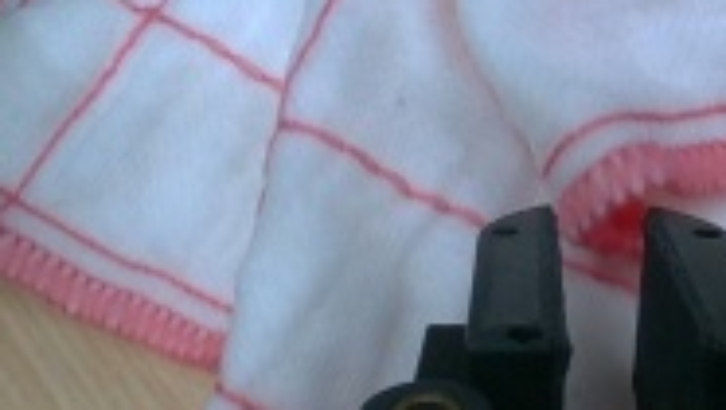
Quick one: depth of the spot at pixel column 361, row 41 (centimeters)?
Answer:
11.6
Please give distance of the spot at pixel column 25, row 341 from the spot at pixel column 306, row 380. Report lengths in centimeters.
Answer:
6.0
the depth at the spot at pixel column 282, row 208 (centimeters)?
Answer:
10.3
